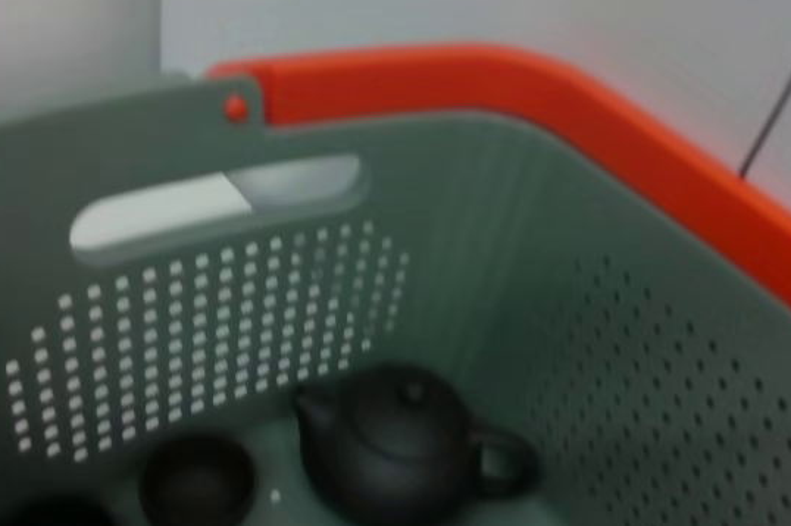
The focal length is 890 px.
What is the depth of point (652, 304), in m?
0.330
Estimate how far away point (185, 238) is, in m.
0.320
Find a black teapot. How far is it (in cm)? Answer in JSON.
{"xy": [393, 448], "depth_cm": 38.0}
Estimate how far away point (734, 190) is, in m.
0.294
